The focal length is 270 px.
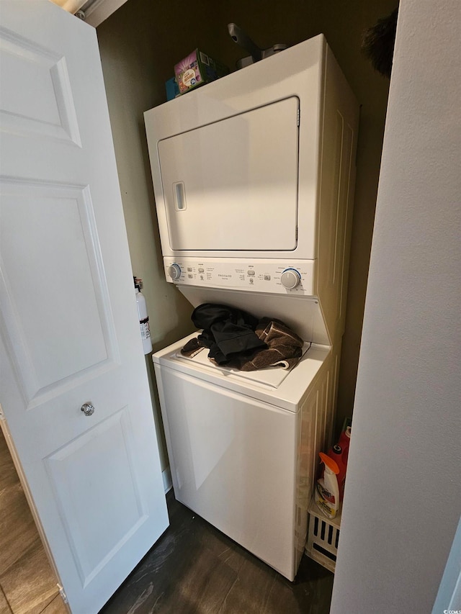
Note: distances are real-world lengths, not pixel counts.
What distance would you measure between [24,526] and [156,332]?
155 cm

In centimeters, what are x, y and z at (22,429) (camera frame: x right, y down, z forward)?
(-73, 43, 94)

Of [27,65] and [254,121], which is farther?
[254,121]

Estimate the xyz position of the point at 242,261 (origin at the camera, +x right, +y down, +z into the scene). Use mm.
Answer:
(55, -210, 1245)

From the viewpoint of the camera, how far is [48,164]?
0.93m

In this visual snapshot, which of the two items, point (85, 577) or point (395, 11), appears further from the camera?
point (85, 577)

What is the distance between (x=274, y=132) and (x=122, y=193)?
2.74ft

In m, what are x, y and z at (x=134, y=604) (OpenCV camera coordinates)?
(-0.49, 1.51, 1.37)

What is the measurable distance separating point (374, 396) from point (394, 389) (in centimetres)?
5

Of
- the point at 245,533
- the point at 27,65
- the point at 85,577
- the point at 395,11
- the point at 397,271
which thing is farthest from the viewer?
the point at 245,533

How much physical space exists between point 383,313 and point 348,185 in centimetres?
116

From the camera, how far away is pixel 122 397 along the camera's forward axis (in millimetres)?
1286

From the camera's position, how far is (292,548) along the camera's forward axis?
1.32 metres

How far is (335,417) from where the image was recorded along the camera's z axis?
1.97 m

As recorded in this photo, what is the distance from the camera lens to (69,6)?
98 cm

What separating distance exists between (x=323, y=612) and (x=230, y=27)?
102 inches

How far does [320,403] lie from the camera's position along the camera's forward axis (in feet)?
4.62

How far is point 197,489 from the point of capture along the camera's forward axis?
164 centimetres

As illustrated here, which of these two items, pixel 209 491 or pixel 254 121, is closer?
pixel 254 121

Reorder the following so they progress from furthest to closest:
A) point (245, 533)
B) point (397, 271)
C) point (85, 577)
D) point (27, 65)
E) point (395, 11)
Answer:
point (245, 533), point (85, 577), point (395, 11), point (27, 65), point (397, 271)

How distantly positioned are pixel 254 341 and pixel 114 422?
30.1 inches

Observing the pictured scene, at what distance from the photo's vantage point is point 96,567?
127 centimetres

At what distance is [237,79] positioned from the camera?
42.2 inches
